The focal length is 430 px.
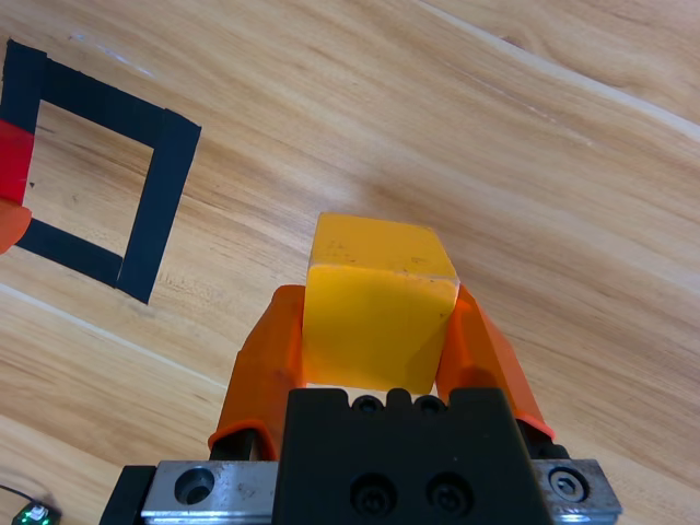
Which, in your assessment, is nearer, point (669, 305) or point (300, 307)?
point (300, 307)

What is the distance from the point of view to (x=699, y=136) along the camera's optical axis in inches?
7.14

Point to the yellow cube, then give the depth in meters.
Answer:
(375, 301), 0.121 meters

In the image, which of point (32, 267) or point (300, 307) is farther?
point (32, 267)

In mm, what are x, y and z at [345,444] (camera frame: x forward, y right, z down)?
(72, -1, 29)

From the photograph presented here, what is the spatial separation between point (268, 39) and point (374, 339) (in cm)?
14.6

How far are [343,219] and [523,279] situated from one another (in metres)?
0.108

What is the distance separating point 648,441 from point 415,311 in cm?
19.1

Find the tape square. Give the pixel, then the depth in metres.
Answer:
[165, 185], 0.216 metres

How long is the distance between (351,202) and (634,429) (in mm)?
191

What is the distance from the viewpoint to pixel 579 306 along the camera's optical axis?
0.686ft

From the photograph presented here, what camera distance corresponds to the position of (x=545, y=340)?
0.216 meters

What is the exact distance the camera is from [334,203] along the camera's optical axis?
8.23 inches

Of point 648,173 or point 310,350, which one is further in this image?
point 648,173

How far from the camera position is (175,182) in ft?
0.706

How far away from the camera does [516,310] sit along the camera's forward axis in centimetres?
21.4

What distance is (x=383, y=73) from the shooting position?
189 millimetres

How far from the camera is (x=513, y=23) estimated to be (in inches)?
7.00

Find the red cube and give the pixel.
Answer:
(13, 158)

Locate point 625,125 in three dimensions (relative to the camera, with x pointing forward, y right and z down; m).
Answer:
(0.184, 0.119, -0.063)
